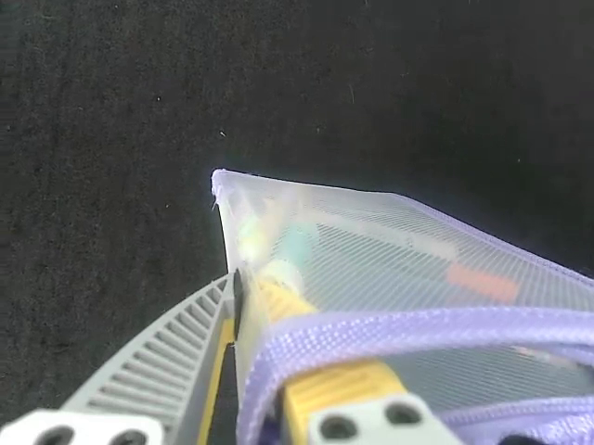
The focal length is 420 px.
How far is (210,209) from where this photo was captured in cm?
28.1

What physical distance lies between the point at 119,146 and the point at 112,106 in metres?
0.026

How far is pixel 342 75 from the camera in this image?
288 mm

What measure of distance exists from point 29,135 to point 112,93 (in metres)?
0.057

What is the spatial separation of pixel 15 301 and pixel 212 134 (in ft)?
0.534

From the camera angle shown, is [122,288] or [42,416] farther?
[122,288]

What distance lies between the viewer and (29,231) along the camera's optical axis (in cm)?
26.5

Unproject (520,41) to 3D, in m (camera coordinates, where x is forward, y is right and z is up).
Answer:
(0.306, 0.169, 0.127)

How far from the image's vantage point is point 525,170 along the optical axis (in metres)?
0.311

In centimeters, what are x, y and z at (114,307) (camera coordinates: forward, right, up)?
(27.5, -11.2, -5.9)

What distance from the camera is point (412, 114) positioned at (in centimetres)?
29.7

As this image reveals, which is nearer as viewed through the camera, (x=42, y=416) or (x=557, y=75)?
(x=42, y=416)

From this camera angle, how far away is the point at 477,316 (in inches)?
4.42

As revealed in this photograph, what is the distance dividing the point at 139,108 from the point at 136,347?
20.6cm

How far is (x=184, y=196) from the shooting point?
10.94 inches

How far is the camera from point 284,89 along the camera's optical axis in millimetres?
283
